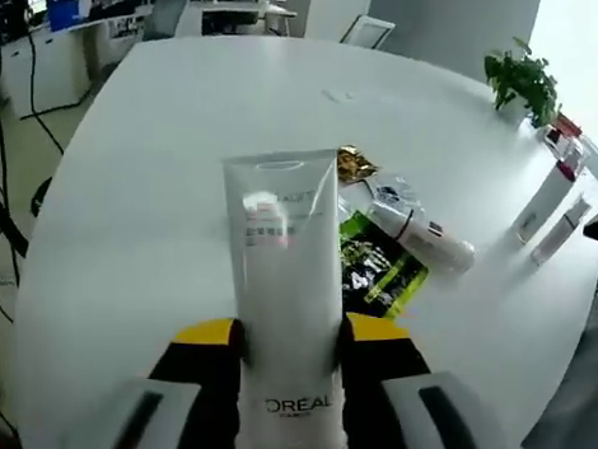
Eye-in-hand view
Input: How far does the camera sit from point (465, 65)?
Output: 78.9 inches
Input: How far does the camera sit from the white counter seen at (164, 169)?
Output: 10.5 inches
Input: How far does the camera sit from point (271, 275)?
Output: 4.1 inches
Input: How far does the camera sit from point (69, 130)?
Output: 54.5 inches
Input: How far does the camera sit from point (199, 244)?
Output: 8.5 inches
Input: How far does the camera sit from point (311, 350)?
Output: 4.0 inches
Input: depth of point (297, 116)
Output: 15.4 inches
